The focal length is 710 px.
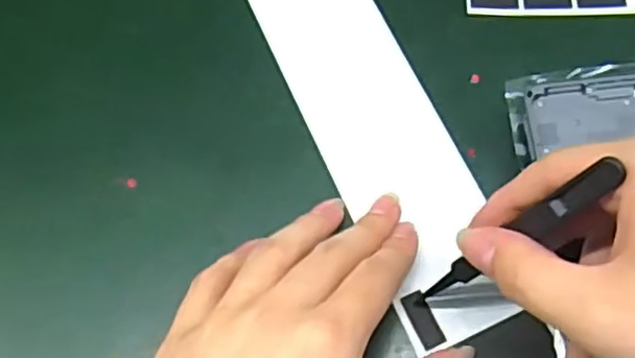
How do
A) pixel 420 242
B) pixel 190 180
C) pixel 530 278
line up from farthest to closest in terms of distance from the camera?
1. pixel 190 180
2. pixel 420 242
3. pixel 530 278

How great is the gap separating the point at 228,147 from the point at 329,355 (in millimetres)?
137

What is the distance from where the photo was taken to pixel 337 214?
1.003 ft

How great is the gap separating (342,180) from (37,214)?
0.459 ft

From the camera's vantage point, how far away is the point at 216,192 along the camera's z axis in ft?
1.08

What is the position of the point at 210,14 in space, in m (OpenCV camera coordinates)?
(-0.053, -0.083, 0.366)

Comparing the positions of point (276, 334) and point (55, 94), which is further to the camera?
point (55, 94)

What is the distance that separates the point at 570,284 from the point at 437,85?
0.15 m

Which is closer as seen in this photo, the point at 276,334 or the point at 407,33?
the point at 276,334

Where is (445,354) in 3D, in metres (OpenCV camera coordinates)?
(0.050, 0.069, 0.271)

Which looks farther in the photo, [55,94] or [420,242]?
[55,94]

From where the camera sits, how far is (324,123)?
333 mm

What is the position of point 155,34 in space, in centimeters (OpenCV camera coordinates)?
(-8.0, -7.2, 36.5)

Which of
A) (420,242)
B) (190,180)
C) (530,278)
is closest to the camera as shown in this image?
(530,278)

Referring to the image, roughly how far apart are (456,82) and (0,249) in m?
0.22

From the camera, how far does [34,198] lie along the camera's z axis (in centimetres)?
34.2

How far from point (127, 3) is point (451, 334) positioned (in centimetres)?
23.1

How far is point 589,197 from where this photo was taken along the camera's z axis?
21.4cm

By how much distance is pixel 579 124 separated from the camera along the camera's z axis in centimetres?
28.3

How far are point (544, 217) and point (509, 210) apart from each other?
0.02 meters

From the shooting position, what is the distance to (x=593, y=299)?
0.654 ft

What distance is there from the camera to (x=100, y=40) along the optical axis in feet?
1.21

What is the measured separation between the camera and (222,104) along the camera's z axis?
347 millimetres
